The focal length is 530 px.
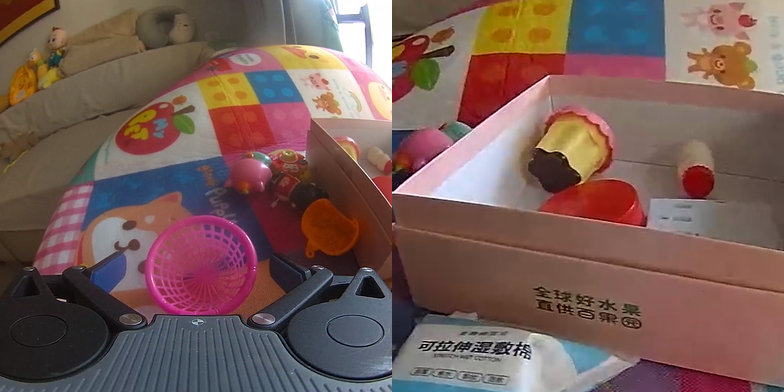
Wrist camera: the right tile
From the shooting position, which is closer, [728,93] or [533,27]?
[728,93]

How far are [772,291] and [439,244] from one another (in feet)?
0.47

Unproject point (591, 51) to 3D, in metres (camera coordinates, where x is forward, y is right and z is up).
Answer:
(0.533, 0.005, 0.148)

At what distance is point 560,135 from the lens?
35.4 cm

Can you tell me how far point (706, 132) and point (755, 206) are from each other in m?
0.08

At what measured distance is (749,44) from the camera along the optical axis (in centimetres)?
52.3

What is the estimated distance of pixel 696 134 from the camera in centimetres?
37.6

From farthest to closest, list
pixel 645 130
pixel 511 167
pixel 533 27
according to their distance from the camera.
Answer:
pixel 533 27 > pixel 645 130 > pixel 511 167

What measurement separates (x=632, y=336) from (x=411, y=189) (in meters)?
0.12

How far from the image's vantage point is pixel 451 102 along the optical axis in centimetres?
51.5

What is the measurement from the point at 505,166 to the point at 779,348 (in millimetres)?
204

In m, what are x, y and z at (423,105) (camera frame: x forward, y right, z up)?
(0.515, -0.163, 0.094)

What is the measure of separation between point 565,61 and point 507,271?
35.0cm

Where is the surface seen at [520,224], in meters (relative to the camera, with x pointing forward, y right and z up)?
(0.211, -0.027, -0.011)

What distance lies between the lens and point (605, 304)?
0.22 metres

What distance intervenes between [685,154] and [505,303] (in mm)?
188

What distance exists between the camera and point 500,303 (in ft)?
0.77

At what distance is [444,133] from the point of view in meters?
0.41

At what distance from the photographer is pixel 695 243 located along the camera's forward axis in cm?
19.8

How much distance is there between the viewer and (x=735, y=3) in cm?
54.8

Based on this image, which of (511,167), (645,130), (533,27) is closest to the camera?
(511,167)
